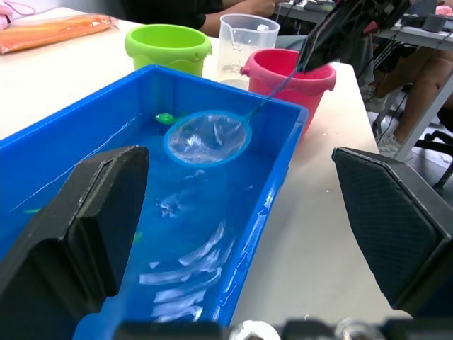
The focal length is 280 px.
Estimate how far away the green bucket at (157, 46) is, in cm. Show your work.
True span ~ 11.9 cm
Edge pixels: (124, 43), (211, 53)
Span in pixels = sqrt((211 - 124)**2 + (53 - 43)**2) = 88 px
Distance from the camera = focal length * true span / span in pixels = 280 * 11.9 / 88 = 37.9 cm
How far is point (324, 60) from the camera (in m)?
0.215
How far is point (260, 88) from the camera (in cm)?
32.0
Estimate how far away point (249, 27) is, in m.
0.456
